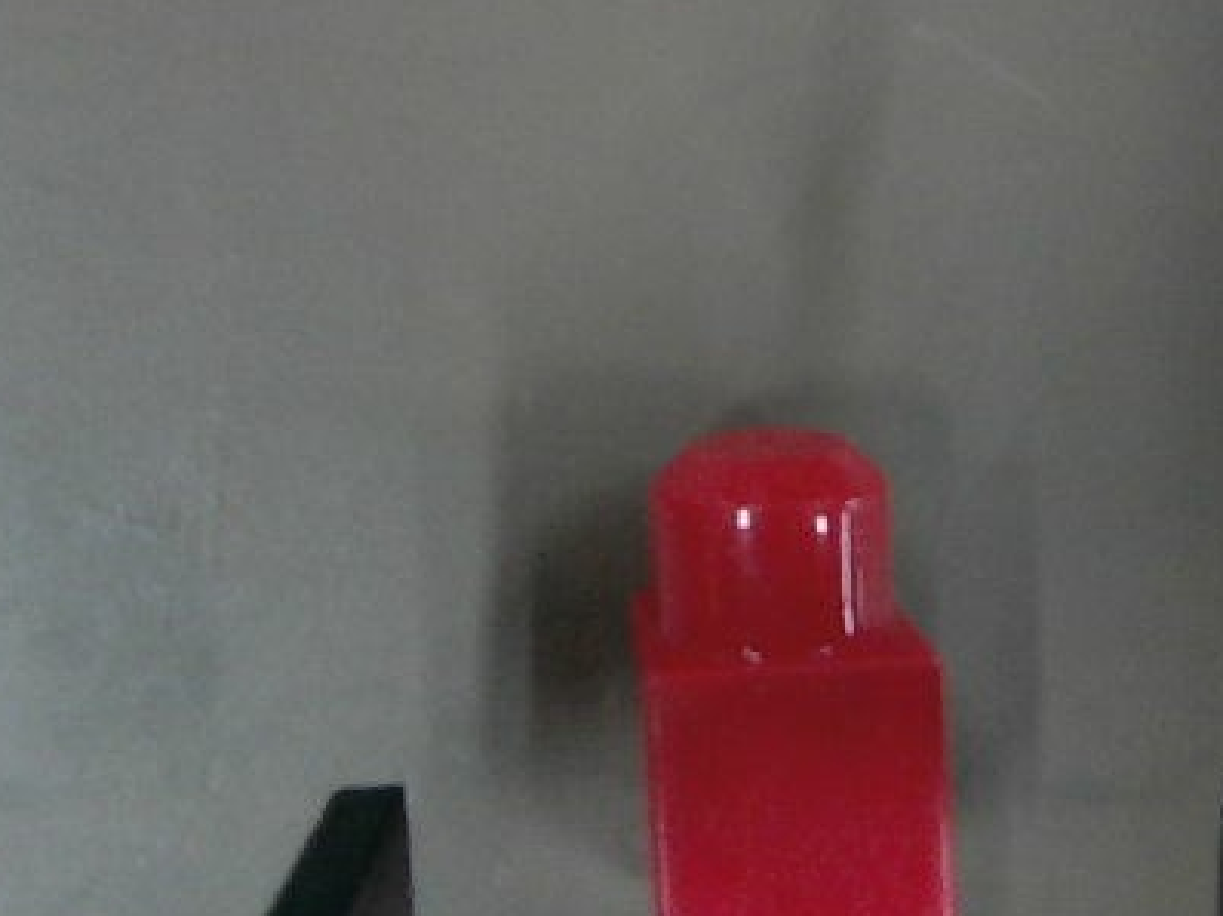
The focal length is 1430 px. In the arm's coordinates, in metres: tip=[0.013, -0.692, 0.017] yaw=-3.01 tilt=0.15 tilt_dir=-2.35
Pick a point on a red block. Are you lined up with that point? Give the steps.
Red block: pixel (791, 677)
Spot straight below the gripper: (808, 822)
Gap right in the image ≈ -0.003 m
Gap up in the image ≈ 0.020 m
Image right, in the arm's axes = (cos(yaw), sin(yaw)) = (cos(-3.01), sin(-3.01)) = (-0.991, -0.131)
Image up, in the arm's axes = (-sin(yaw), cos(yaw)) = (0.131, -0.991)
Move = gap right · image right + gap up · image up = -0.003 · (-0.991, -0.131) + 0.020 · (0.131, -0.991) = (0.006, -0.019) m
Goal = tip + move = (0.013, -0.692) + (0.006, -0.019) = (0.019, -0.711) m
Length of the move = √(0.006² + (-0.019)²) = 0.01992 m
Lined up (within 0.02 m)? 0.01992 < 0.02, so yes
